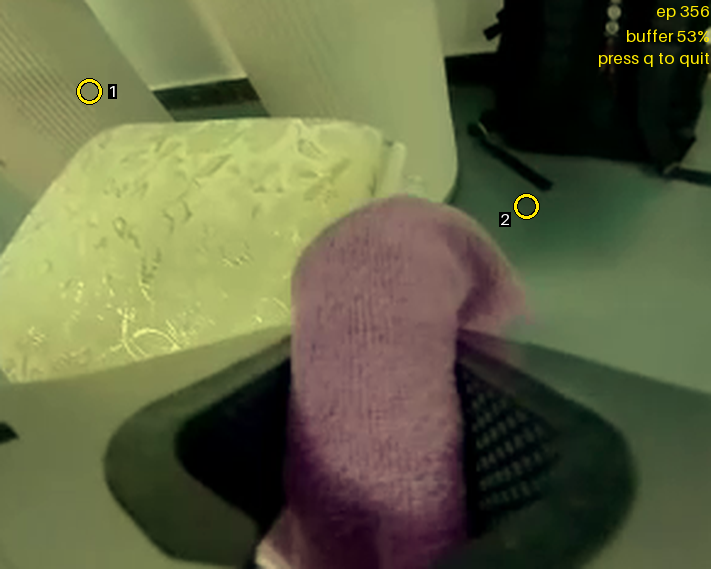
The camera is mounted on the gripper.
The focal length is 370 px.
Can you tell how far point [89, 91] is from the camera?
Its depth is about 58.3 centimetres.

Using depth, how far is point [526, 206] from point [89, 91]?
roughly 88.1 centimetres

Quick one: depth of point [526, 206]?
It's about 61.7 centimetres away.

